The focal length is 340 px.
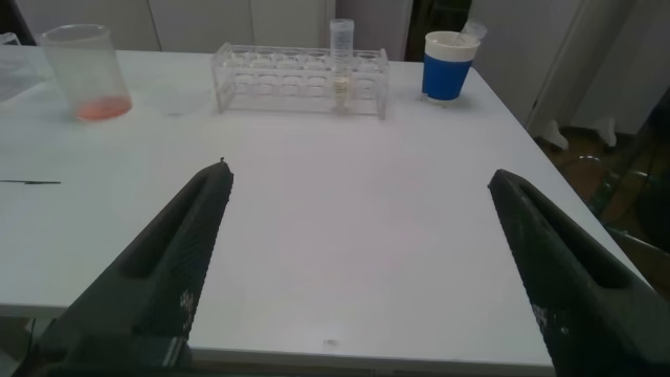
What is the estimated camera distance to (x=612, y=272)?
7.8cm

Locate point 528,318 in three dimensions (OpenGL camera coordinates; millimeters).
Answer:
(145, -94, -251)

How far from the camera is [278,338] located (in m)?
0.234

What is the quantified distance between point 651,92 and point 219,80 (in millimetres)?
2069

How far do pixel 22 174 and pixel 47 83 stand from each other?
267 millimetres

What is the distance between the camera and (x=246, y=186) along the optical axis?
14.18 inches

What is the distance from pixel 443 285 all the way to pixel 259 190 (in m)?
0.201

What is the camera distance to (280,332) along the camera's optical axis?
0.238m

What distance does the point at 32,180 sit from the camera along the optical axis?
0.356 meters

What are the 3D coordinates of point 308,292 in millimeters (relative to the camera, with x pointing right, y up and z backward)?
(-19, -78, -263)

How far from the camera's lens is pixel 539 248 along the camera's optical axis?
90 millimetres

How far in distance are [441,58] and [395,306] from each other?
371 mm

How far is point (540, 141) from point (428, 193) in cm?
167.5

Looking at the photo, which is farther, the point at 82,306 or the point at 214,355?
the point at 214,355

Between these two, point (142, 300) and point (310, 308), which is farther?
point (310, 308)

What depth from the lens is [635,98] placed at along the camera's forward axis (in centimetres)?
165.5

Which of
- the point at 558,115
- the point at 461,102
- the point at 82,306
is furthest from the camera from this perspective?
the point at 558,115

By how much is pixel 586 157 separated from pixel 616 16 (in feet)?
1.983

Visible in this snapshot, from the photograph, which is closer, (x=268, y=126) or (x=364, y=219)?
(x=364, y=219)

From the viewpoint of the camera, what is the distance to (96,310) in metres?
0.066

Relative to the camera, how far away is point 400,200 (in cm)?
35.1

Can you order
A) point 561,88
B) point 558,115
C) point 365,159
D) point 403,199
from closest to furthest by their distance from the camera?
point 403,199 < point 365,159 < point 561,88 < point 558,115

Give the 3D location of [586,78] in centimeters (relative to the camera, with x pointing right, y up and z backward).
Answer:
(122.8, 55.2, -162.5)
